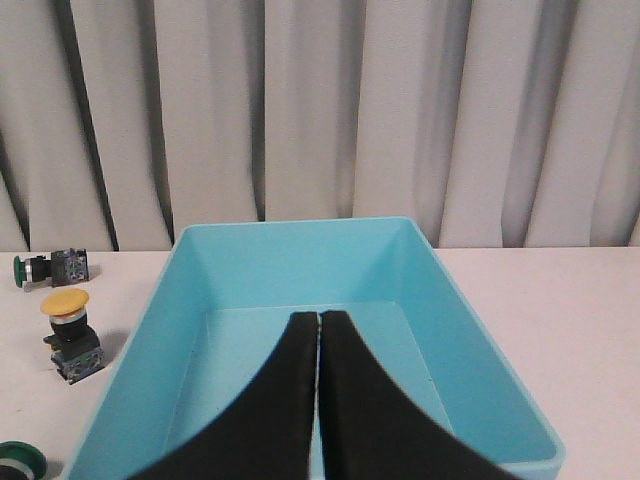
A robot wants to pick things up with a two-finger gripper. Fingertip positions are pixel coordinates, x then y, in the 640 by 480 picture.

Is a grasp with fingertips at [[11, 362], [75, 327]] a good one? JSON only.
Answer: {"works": false, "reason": "finger_hits_object"}

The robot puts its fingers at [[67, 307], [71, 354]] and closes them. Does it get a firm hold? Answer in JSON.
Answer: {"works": true}

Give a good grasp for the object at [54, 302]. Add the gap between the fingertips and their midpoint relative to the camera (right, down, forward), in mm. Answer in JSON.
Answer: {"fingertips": [[33, 338], [107, 318]], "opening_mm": 59, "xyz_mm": [-215, 88, 436]}

